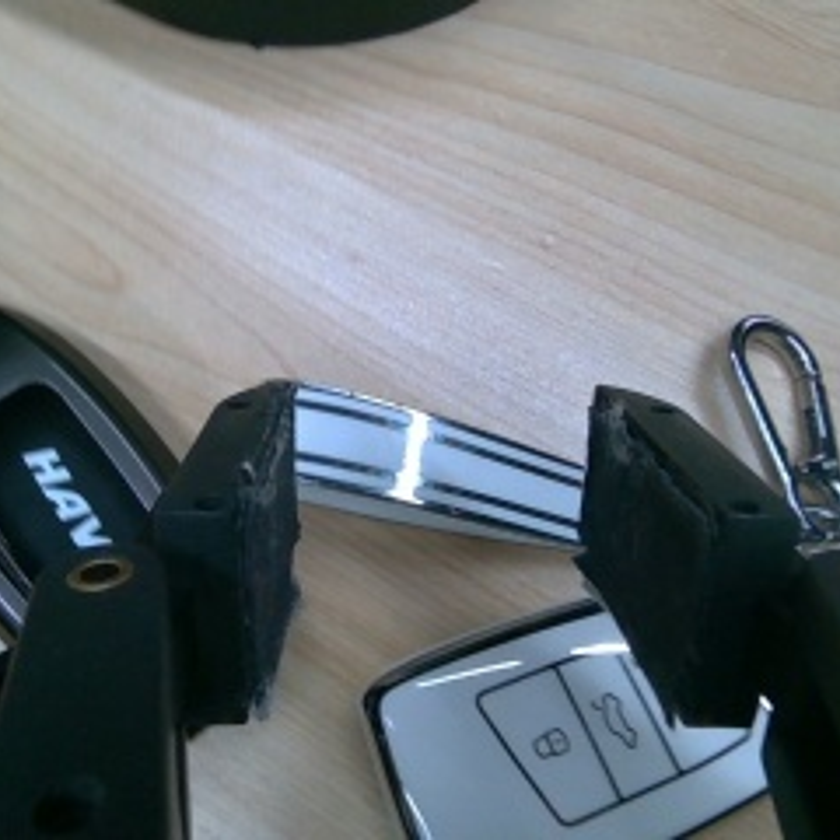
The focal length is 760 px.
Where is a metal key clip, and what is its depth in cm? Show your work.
Location: (817, 491)
Opposite edges: (768, 448), (830, 424)
Size in the image = √((830 − 768)² + (448 − 424)²) = 66 px
Physical size ≈ 1.3 cm
Depth = focal length × physical size ÷ size in the image = 760 × 1.3 ÷ 66 = 15.0 cm
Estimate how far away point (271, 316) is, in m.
0.157
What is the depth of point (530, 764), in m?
0.115
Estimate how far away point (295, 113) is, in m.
0.173
